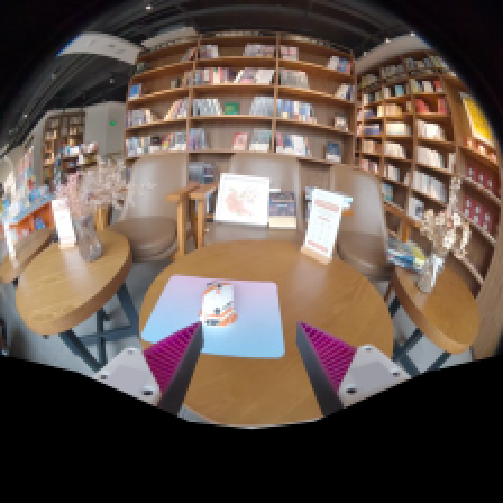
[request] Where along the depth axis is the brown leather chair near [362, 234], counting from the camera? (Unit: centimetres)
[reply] roughly 109.5 cm
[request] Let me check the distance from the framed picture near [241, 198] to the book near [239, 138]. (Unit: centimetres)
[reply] roughly 123.8 cm
